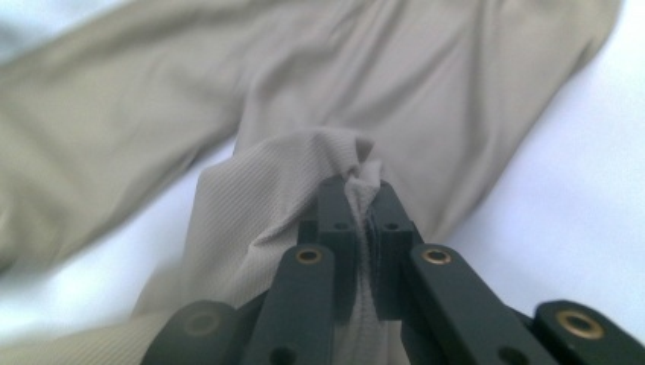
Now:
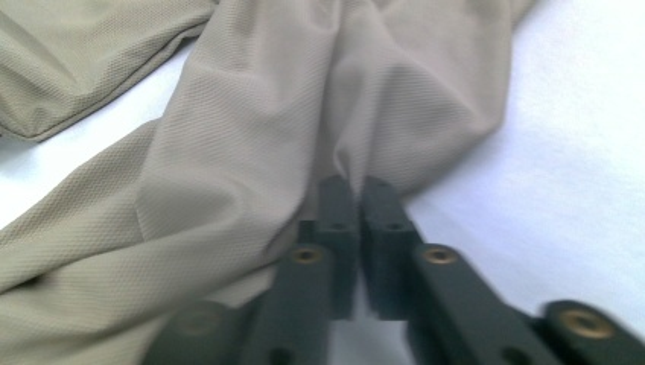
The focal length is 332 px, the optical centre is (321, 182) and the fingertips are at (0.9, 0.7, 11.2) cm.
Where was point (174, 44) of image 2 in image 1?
[191, 157]
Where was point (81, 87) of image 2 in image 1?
[102, 206]
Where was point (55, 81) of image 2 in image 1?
[77, 204]
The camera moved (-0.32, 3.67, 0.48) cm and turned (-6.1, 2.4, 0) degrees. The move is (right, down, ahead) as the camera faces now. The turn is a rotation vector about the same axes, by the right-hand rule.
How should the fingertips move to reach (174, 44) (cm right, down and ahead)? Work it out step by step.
Match in image 1: (191, 157)
Lens distortion: small
Without the rotation = (191, 157) rotated by (6.1, -2.4, 0) degrees = (173, 120)
Shift in y = 120 - 44 = 76 px
Pixels from centre = 120 - 182 = -62 px
Depth = (focal length * move down - pixels from centre * move ahead) / shift = (332 * 3.67 - (-62) * 0.48) / 76 = (1218.44 - (-29.76)) / 76 = 1248.2 / 76 = 16.4 cm
Right of the camera = (x - centre x) * depth / focal length = (174 - 321) * 16.4 / 332 = -7.3 cm
Down from the camera = (y - centre y) * depth / focal length = (44 - 182) * 16.4 / 332 = -6.8 cm
Offset = (right, down, depth) - fingertips = (-7.3, -6.8, 16.4) - (0.9, 0.7, 11.2) = (-8.2, -7.5, 5.2) cm
Between the fingers? no
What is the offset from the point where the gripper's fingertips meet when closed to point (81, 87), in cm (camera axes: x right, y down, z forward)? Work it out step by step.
Match in image 1: (102, 206)
Lens distortion: small
Without the rotation = (102, 206) rotated by (6.1, -2.4, 0) degrees = (82, 171)
Shift in y = 171 - 87 = 84 px
Pixels from centre = 171 - 182 = -11 px
Depth = (focal length * move down - pixels from centre * move ahead) / shift = (332 * 3.67 - (-11) * 0.48) / 84 = (1218.44 - (-5.28)) / 84 = 1223.72 / 84 = 14.6 cm
Right of the camera = (x - centre x) * depth / focal length = (81 - 321) * 14.6 / 332 = -10.6 cm
Down from the camera = (y - centre y) * depth / focal length = (87 - 182) * 14.6 / 332 = -4.2 cm
Offset = (right, down, depth) - fingertips = (-10.6, -4.2, 14.6) - (0.9, 0.7, 11.2) = (-11.5, -4.9, 3.4) cm
Between the fingers? no
